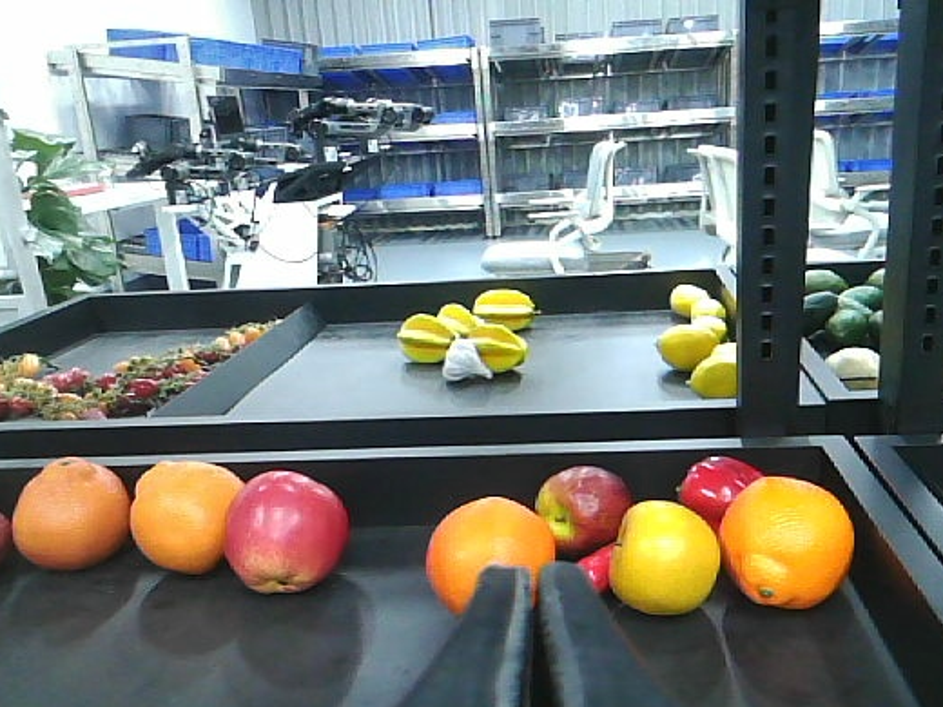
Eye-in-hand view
Query: In this image, is the orange @ (786, 530) narrower than 15 cm? Format: JSON
Result: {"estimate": true}
Query: For my lab report, what is the width of the dark red apple @ (287, 526), in cm? No need to be exact. Format: JSON
Result: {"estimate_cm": 9}
Query: how far between the orange @ (786, 530) and the dark red apple @ (287, 526)
(in cm) No need to be exact. Format: JSON
Result: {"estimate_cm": 37}
